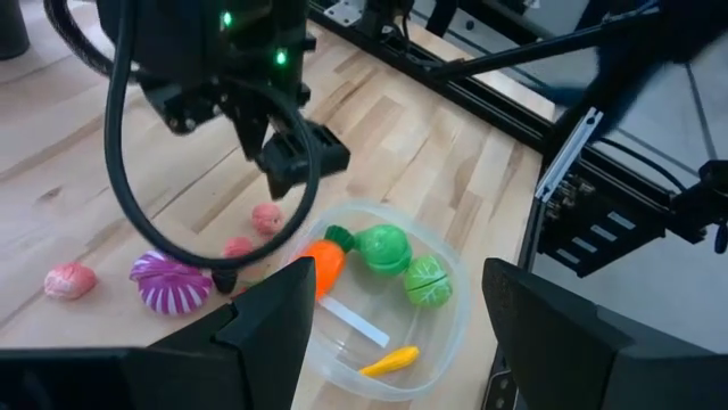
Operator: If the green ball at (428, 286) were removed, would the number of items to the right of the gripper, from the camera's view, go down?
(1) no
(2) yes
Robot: (2) yes
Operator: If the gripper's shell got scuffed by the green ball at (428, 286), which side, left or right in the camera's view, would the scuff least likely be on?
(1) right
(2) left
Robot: (2) left
